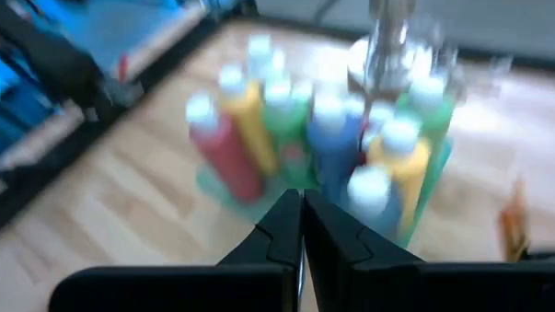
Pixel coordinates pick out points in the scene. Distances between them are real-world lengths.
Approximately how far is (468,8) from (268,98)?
6.444 feet

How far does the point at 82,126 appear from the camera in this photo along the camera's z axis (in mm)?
594

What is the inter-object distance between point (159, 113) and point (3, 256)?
13.24 inches

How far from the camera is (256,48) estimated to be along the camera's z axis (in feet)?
1.135

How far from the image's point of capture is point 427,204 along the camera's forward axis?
36.0 centimetres

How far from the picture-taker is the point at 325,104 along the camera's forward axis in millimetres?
264

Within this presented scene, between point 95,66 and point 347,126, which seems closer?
point 347,126

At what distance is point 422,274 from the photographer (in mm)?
35

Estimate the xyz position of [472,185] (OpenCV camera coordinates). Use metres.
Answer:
(0.237, 0.036, 0.358)

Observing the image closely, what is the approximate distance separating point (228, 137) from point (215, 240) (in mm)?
161

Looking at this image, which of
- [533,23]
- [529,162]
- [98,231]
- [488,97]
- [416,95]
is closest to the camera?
[416,95]

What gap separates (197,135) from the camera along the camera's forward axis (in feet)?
1.057

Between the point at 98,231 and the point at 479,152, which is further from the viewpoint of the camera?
the point at 98,231

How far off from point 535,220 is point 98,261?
21.71 inches

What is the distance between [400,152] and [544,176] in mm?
237

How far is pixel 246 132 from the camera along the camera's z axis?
359mm

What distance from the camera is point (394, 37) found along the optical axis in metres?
0.421

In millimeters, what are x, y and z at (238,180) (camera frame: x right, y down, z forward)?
(-48, 31, 376)

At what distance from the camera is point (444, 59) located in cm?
44.4

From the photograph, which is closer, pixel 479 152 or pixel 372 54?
pixel 479 152

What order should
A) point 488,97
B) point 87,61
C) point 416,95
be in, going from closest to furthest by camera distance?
point 416,95
point 488,97
point 87,61

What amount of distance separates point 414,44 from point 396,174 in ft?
1.001

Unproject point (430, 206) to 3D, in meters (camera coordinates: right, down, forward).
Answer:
(0.184, 0.061, 0.358)
